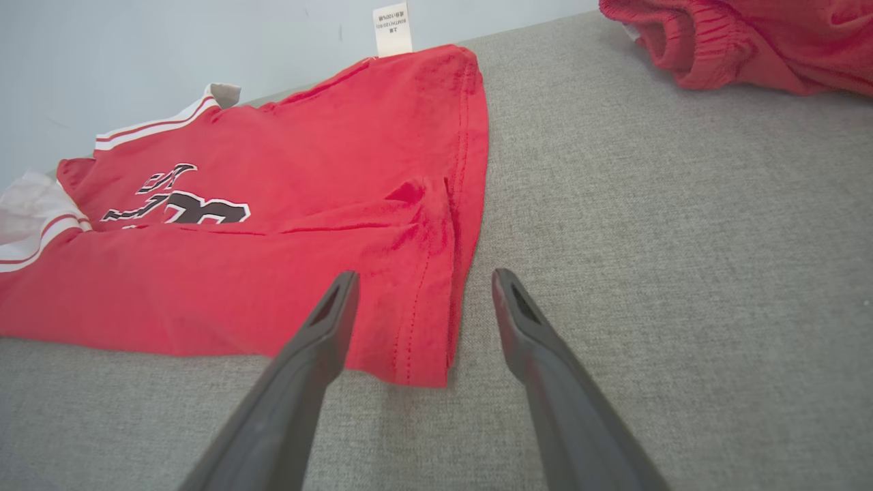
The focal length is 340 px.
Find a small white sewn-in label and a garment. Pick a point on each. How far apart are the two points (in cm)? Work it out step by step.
Small white sewn-in label: pixel (389, 31), depth ≈ 23.8 cm
Garment: pixel (243, 200), depth ≈ 22.1 cm
Offset in the image plane ≈ 15.6 cm
Depth offset = 23.8 - 22.1 = 1.7 cm
Distance = √(offset in the image plane² + depth offset²) = √(15.6² + 1.7²) = 15.7 cm
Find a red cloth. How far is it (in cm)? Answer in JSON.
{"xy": [792, 46], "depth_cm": 14.5}
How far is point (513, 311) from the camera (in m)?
0.093
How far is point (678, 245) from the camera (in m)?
0.136
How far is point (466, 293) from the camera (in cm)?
14.9
